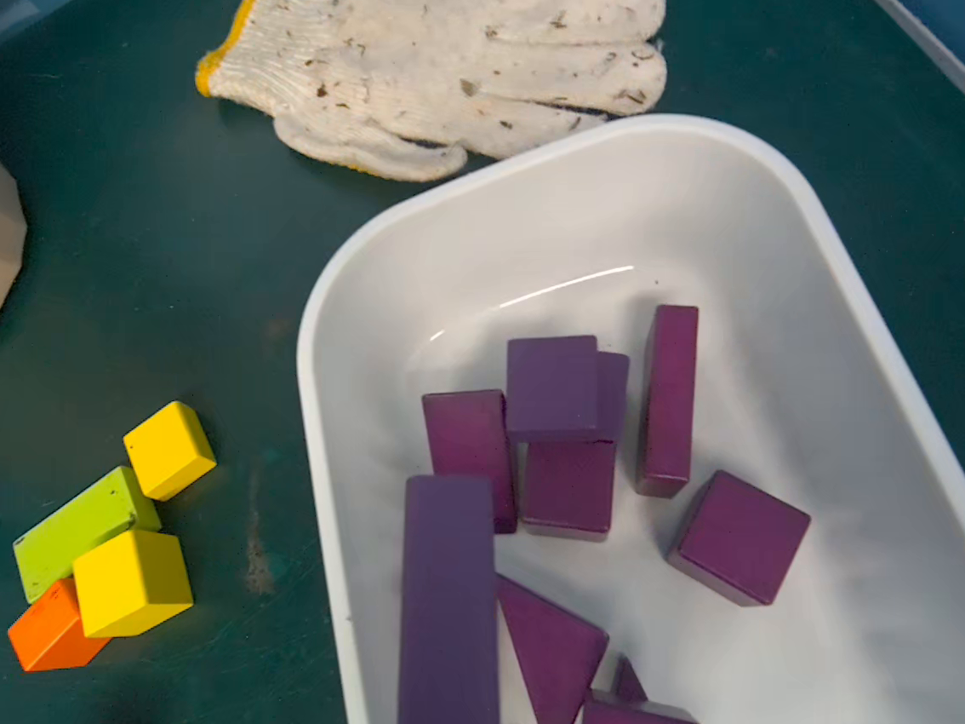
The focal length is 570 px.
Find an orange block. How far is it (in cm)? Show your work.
Pixel: (49, 637)
Edge pixels: (34, 602), (75, 667)
Size in pixels = sqrt((75 - 34)**2 + (667 - 602)**2) = 77 px
True size ~ 3.1 cm
Distance from the camera = focal length * true size / size in pixels = 570 * 3.1 / 77 = 22.9 cm
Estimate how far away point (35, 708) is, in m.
0.25
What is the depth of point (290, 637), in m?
0.23
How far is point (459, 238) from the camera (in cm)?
20.9
